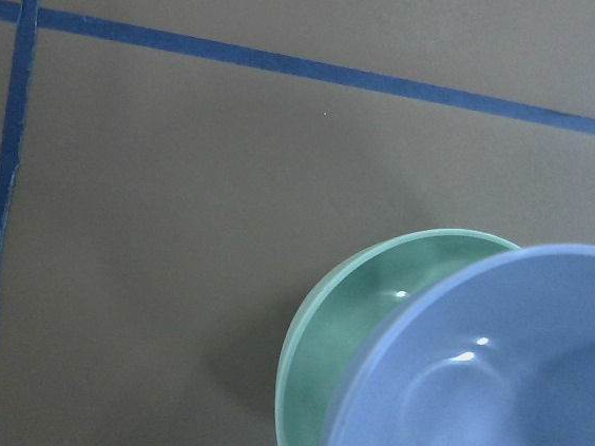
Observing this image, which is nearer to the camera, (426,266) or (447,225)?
(426,266)

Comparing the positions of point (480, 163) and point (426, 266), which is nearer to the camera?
point (426, 266)

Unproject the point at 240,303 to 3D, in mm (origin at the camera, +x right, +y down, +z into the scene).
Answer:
(-31, 43, 262)

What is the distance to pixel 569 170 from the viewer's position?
303 millimetres

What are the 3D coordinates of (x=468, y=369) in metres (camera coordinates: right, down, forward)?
(0.072, 0.062, 0.209)

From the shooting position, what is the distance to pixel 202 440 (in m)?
0.261

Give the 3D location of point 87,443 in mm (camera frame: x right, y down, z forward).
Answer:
(-108, 113, 248)

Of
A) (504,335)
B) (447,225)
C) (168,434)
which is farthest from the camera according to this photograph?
(447,225)

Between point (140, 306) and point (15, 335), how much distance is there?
6.1cm

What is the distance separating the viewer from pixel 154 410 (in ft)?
0.835

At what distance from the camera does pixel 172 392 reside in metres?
0.256

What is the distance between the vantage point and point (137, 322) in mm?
250

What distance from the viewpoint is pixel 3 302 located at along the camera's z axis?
23.5 cm

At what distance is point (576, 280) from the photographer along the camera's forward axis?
189 millimetres

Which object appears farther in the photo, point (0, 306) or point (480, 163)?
point (480, 163)

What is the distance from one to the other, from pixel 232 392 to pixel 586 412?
16.5 centimetres

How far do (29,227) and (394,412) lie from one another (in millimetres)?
190

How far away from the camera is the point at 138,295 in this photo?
0.820 feet

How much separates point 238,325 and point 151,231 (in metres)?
0.068

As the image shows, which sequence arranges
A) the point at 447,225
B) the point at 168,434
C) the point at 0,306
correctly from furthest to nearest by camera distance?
1. the point at 447,225
2. the point at 168,434
3. the point at 0,306

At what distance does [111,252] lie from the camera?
0.246 m

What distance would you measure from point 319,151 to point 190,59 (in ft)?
0.270

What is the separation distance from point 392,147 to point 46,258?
0.628 feet
